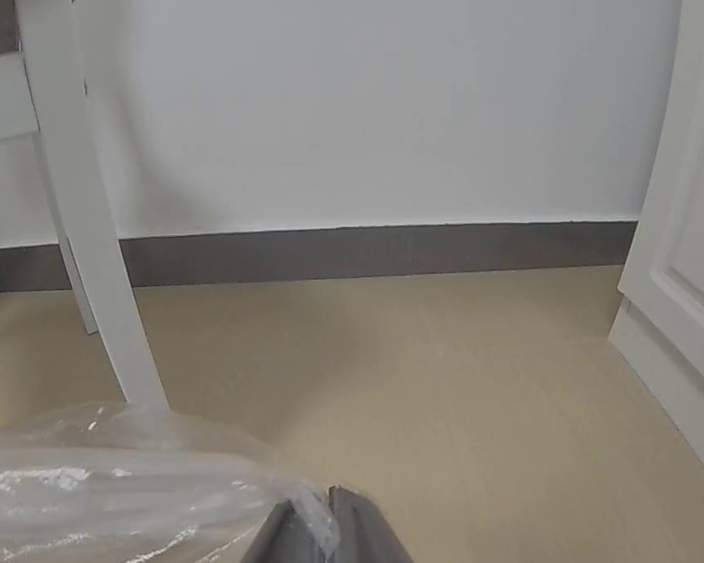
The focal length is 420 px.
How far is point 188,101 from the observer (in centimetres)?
55.1

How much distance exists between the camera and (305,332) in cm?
59.9

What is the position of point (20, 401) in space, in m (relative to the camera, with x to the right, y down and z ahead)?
(-0.432, 0.160, 0.449)

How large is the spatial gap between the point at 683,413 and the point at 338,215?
548mm

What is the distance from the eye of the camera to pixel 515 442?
17.03 inches

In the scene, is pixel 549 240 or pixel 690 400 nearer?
pixel 690 400

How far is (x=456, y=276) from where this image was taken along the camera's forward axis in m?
0.731

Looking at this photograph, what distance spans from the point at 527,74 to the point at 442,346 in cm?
42.0

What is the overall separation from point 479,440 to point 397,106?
45.5 cm

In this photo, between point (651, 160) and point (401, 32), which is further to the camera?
point (651, 160)

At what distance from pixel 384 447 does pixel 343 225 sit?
1.190ft

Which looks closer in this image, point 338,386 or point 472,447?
point 472,447

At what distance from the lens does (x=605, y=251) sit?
29.31 inches

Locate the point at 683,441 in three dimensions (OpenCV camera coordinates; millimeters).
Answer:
(394, 188, 413)

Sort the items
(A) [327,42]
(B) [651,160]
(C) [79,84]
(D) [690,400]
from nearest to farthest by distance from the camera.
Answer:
(C) [79,84]
(D) [690,400]
(A) [327,42]
(B) [651,160]

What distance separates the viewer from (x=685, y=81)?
0.368 meters

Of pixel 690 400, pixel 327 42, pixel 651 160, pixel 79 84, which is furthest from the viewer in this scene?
pixel 651 160

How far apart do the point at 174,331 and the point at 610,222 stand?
769 mm

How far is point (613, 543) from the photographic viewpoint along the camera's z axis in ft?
1.059

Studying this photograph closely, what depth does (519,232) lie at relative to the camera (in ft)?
2.323

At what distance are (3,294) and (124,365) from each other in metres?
0.662

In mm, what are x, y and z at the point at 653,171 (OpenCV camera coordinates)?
(365, -130, 444)

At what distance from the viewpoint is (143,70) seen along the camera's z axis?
51.9 cm
